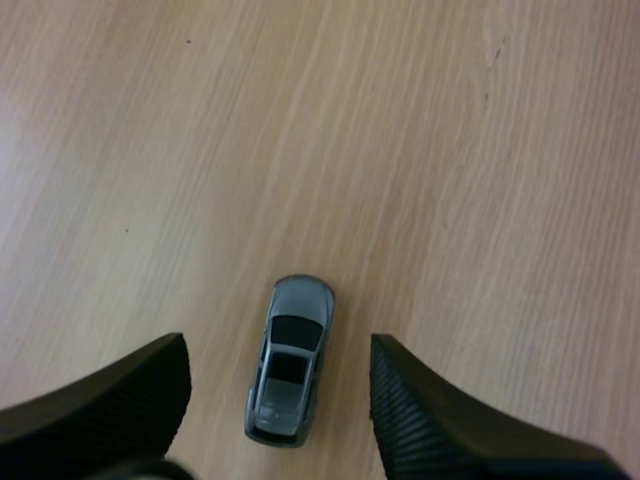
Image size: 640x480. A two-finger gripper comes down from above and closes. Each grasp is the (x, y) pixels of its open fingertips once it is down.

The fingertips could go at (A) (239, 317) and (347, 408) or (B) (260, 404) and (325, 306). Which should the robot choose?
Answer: A

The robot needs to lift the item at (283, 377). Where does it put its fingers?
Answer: [[237, 343], [350, 367]]

